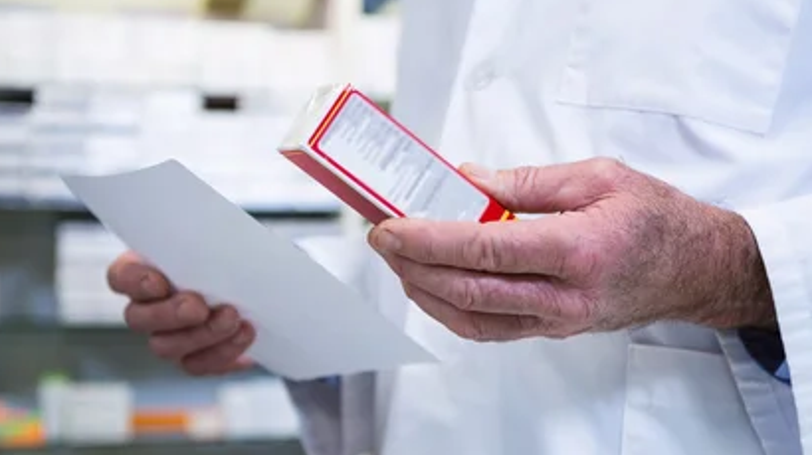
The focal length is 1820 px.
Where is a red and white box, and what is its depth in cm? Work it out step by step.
Location: (381, 163)
Edge pixels: (298, 119), (513, 218)
Span in the image = √((513 - 298)² + (218 - 119)²) = 237 px
Physical span ≈ 10.4 cm
Depth = focal length × physical span / span in the image = 1820 × 10.4 / 237 = 79.9 cm
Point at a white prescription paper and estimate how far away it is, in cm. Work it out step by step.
Location: (246, 272)
Edge pixels: (68, 177), (416, 363)
Span in the image = √((416 - 68)² + (363 - 177)²) = 395 px
Physical span ≈ 19.5 cm
Depth = focal length × physical span / span in the image = 1820 × 19.5 / 395 = 89.8 cm
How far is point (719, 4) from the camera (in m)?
0.89
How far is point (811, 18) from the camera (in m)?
0.89
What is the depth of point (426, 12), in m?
1.06
